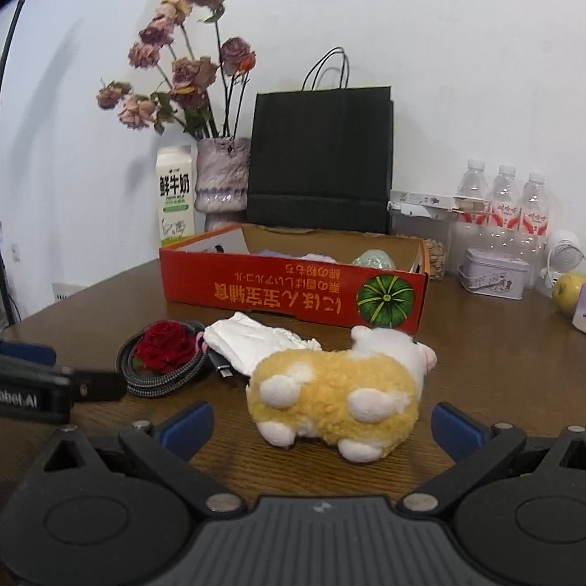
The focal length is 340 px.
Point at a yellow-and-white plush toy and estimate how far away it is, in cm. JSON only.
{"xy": [336, 392], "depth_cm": 17.8}
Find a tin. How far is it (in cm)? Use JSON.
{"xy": [494, 270], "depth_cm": 48.4}
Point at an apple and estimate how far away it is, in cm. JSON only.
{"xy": [569, 290], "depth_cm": 41.8}
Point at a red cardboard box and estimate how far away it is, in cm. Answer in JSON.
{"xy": [295, 293], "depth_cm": 36.0}
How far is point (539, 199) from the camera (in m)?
0.50
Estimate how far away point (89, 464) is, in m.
0.06
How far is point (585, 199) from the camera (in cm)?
48.9
